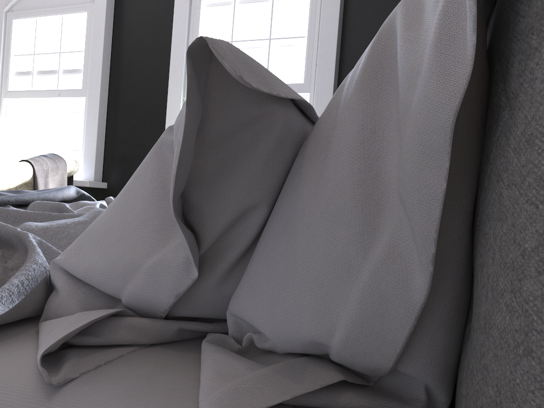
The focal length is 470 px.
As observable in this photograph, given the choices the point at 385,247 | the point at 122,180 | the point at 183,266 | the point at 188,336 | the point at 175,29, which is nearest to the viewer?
the point at 385,247

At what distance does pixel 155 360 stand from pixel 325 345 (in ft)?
0.77

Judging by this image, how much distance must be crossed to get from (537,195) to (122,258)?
0.54 m

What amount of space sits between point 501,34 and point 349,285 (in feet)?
0.89

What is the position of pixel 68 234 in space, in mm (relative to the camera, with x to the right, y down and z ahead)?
(-482, 49, 1117)

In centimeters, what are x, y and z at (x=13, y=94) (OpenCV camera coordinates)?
(-330, -152, 601)

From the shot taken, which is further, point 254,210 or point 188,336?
point 188,336

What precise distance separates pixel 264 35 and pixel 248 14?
11.9 inches

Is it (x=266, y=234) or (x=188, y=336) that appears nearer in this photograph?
(x=266, y=234)

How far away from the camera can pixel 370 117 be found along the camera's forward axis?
1.65 feet

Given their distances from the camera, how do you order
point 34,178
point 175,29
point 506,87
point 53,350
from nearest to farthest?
point 506,87, point 53,350, point 34,178, point 175,29

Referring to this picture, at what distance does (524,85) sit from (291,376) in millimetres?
353

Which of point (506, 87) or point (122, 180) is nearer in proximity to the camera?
point (506, 87)

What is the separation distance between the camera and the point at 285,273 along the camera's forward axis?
55 cm

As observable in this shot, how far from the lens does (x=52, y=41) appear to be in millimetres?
5802

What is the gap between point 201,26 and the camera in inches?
198

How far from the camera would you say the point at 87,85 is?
5.55 m

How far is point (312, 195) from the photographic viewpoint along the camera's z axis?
548mm

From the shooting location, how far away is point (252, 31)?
189 inches

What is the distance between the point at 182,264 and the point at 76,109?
5715mm

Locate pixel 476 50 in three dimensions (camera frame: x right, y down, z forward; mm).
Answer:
(179, -143, 414)

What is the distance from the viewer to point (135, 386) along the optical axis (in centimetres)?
53

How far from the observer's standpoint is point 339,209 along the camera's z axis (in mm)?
505
